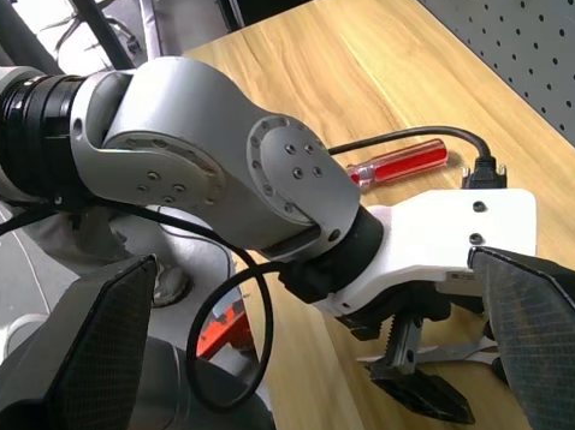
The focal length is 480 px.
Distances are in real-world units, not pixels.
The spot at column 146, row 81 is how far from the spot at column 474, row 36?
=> The spot at column 474, row 36 and the spot at column 146, row 81 are 37.3 cm apart.
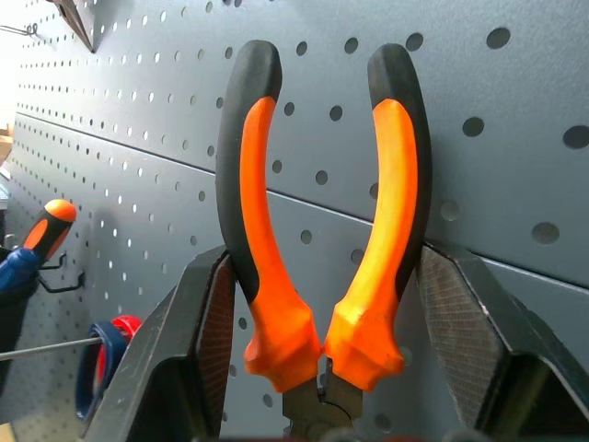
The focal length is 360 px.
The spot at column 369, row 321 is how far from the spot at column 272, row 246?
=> The spot at column 272, row 246 and the spot at column 369, row 321 are 2.9 cm apart.
